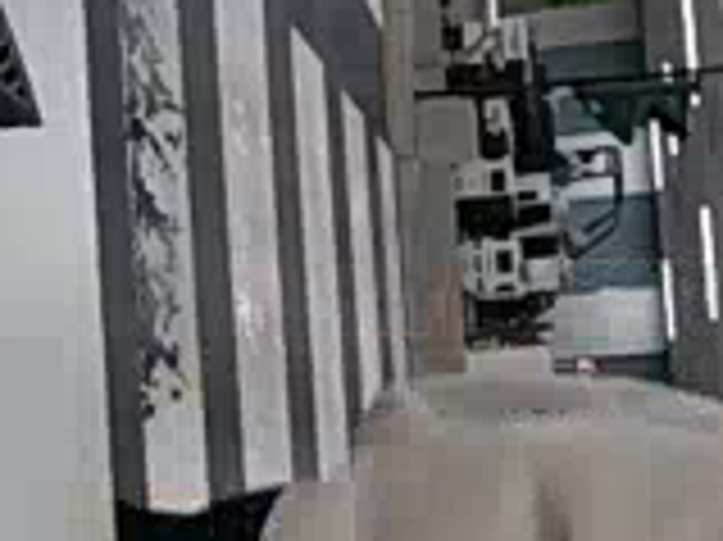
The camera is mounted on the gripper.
- Report the point-to-point distance between the spot at 411,61 and the spot at 115,15.
a: 8.4 m b: 4.5 m
- b: 4.5 m
- Report the point-to-point distance between the spot at 38,38 and the spot at 266,388.
a: 2.9 m b: 1.9 m c: 4.4 m
- a: 2.9 m
- Report the point-to-point distance between the spot at 397,306 and the spot at 193,188.
a: 3.4 m b: 2.3 m
- a: 3.4 m
- What distance separates the spot at 266,388 from the camera?
a: 5.0 m b: 3.5 m
- b: 3.5 m
